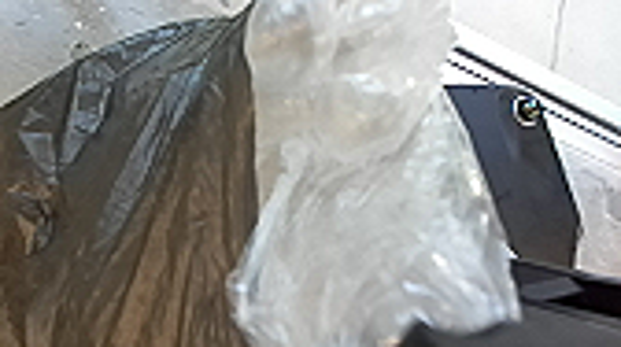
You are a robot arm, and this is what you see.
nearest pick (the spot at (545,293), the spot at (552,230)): the spot at (545,293)
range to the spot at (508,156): 52.9 cm
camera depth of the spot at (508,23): 105.2 cm
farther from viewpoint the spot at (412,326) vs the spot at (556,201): the spot at (556,201)
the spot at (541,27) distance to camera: 108.8 cm
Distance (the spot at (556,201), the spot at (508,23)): 77.1 cm
